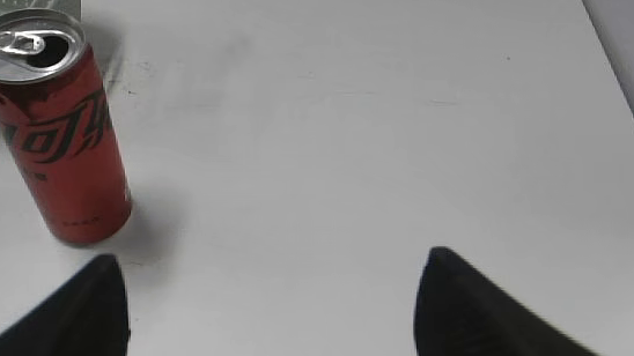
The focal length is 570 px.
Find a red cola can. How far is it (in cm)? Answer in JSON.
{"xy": [30, 57], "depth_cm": 26.5}
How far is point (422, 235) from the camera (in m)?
0.375
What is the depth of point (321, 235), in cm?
37.1
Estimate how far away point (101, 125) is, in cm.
30.2
